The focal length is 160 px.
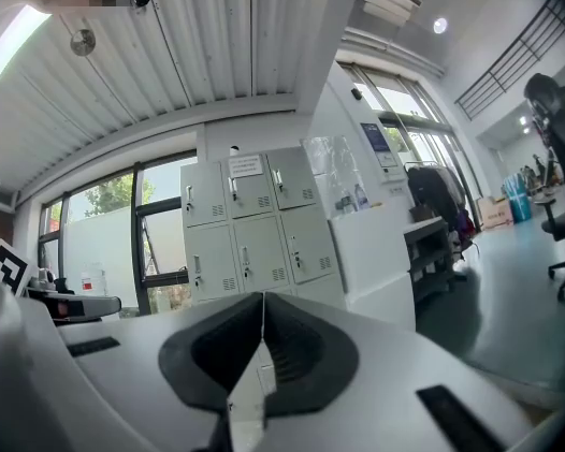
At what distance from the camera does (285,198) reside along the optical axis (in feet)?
3.363

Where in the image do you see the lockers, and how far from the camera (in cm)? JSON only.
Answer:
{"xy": [255, 230], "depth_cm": 96.6}

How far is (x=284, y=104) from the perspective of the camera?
161.6cm

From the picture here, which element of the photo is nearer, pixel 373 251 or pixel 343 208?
pixel 373 251

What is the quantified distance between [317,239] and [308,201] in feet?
0.832

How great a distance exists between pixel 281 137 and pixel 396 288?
1.717 m

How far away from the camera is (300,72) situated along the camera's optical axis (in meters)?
1.318

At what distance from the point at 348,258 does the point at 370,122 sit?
2.050 metres

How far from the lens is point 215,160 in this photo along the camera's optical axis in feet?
3.296

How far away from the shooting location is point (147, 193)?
158.4cm

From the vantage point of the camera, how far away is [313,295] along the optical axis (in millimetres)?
946

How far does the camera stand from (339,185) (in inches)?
45.25

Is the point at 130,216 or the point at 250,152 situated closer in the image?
the point at 250,152

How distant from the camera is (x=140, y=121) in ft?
4.184

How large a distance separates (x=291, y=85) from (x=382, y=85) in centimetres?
306.2

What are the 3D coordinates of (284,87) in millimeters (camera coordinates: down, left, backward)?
(-1649, -62, -1560)

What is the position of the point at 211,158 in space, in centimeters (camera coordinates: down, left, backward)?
(-69.5, 72.7, -147.6)
